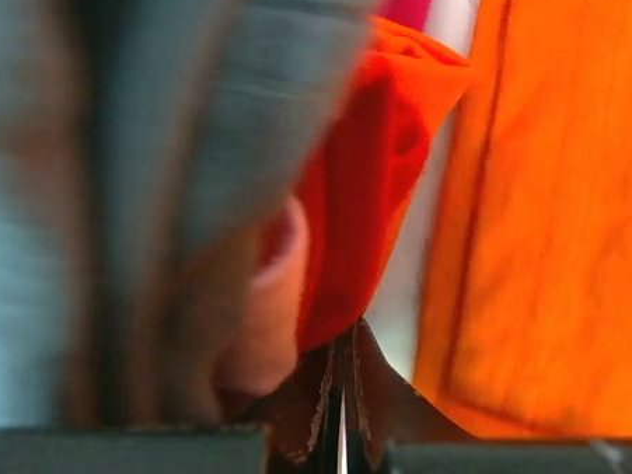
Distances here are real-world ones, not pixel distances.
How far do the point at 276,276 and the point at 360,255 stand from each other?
0.026 meters

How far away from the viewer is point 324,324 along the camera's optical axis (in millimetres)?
108

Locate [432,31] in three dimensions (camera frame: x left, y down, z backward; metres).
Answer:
(-0.025, -0.043, -0.117)

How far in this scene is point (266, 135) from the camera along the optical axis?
69 millimetres

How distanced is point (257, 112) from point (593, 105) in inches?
2.72

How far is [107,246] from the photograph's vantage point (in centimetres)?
6.5

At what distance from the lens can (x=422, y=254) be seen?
5.22 inches

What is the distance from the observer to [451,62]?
0.357 ft

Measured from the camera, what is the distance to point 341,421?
0.079 metres

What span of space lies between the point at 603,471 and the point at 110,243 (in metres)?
0.055

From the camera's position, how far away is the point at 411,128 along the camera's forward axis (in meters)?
0.103

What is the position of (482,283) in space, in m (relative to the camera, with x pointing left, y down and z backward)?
(-0.038, 0.011, -0.124)

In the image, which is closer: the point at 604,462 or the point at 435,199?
the point at 604,462

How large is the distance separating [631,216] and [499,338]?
1.58 inches

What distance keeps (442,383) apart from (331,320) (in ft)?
0.151

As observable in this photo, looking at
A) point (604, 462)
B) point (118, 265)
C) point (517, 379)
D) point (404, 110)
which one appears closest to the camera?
point (604, 462)

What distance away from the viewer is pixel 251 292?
7.9cm

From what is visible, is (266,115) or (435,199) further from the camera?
(435,199)

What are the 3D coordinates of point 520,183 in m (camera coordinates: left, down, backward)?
(-0.043, -0.011, -0.113)

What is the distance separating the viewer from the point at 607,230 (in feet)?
0.347

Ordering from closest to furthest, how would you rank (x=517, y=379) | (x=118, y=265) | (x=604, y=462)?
(x=604, y=462)
(x=118, y=265)
(x=517, y=379)

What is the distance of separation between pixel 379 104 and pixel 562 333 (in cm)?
6.7

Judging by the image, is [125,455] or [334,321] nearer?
[125,455]
